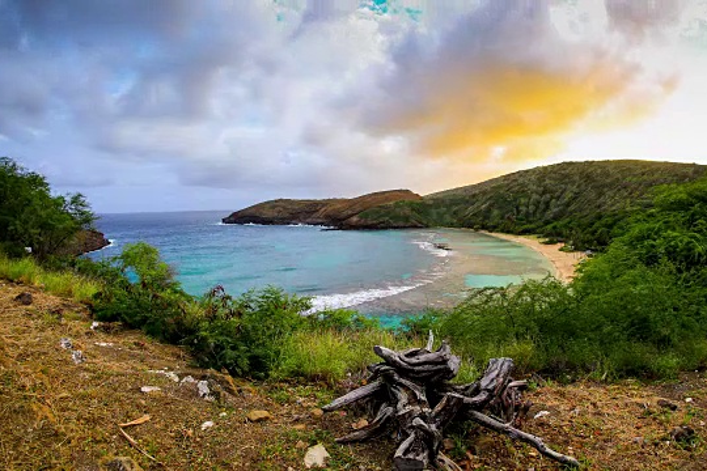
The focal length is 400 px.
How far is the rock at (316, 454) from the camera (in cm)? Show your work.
Edges: (303, 457), (329, 457)
Physical size ≈ 23.5 cm
Apparent size = 329 - 303 = 26 px
Distance from the camera = focal length × physical size / apparent size = 400 × 23.5 / 26 = 361.5 cm
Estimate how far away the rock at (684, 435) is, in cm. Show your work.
Edges: (670, 434), (696, 434)
Physical size ≈ 27.5 cm
Apparent size = 696 - 670 = 26 px
Distance from the camera = focal length × physical size / apparent size = 400 × 27.5 / 26 = 423.1 cm
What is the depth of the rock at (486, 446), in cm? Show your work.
Edges: (473, 444), (500, 444)
Physical size ≈ 26.8 cm
Apparent size = 500 - 473 = 27 px
Distance from the camera = focal length × physical size / apparent size = 400 × 26.8 / 27 = 397.0 cm
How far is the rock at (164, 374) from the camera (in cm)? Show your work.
Edges: (148, 370), (179, 381)
Physical size ≈ 36.9 cm
Apparent size = √((179 - 148)² + (381 - 370)²) = 33 px
Distance from the camera = focal length × physical size / apparent size = 400 × 36.9 / 33 = 447.3 cm
